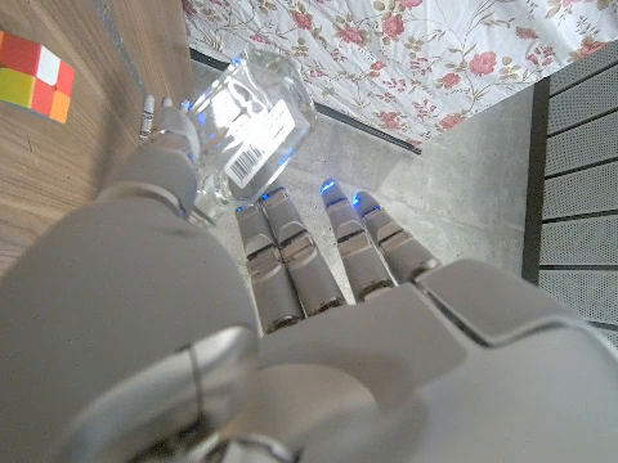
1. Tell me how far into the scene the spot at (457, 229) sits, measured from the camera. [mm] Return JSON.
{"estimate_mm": 1241}
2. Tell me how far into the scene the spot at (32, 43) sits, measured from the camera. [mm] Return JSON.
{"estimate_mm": 243}
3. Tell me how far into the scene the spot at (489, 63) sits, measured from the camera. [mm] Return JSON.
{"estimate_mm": 658}
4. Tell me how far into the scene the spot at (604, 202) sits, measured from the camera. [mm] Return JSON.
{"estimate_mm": 1098}
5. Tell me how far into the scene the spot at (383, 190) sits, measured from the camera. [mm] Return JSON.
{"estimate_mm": 1144}
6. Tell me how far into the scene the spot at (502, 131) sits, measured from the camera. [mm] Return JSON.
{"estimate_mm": 1373}
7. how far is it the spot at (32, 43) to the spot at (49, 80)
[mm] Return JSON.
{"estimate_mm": 26}
